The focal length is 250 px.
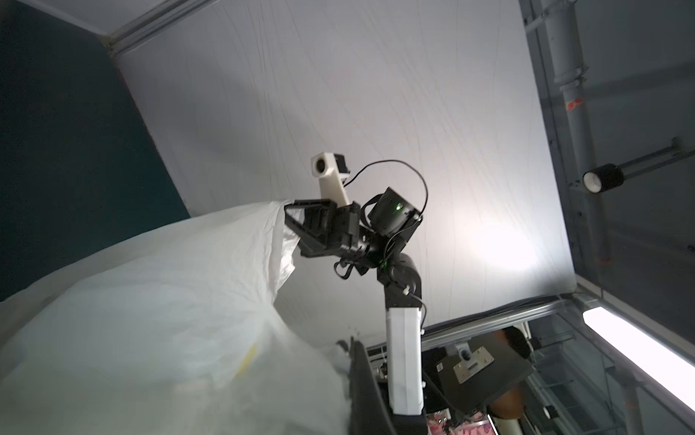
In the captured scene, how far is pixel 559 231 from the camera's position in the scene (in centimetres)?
65.7

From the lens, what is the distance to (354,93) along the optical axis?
62.7 cm

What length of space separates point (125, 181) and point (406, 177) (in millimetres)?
635

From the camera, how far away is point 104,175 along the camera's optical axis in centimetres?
48.0

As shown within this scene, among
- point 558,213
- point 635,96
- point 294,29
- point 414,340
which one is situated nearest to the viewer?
point 414,340

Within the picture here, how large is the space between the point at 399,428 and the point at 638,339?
477 millimetres

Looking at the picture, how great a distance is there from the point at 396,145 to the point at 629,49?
1847 millimetres

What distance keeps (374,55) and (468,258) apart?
0.552m

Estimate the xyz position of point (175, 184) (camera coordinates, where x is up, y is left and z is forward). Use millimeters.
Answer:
(87, 480, 699)

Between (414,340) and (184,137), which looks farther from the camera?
(184,137)

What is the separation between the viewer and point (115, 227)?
0.471 meters

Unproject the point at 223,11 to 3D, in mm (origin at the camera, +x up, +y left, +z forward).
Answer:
(467, 302, 598)

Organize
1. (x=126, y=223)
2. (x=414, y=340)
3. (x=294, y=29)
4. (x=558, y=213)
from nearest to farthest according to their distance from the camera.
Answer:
(x=414, y=340) → (x=126, y=223) → (x=294, y=29) → (x=558, y=213)

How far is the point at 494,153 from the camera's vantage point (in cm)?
63.2

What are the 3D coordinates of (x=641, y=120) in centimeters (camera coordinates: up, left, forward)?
(54.9, -178.3, 151.1)

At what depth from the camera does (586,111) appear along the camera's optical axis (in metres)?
1.561

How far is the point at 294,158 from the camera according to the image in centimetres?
67.1

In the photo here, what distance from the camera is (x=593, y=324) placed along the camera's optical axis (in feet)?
1.842

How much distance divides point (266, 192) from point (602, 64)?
2.230m

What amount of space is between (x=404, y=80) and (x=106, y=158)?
66.0 centimetres

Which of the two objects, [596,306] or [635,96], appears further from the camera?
[635,96]

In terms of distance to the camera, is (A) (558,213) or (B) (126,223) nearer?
(B) (126,223)

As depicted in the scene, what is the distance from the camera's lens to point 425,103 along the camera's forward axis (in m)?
0.621
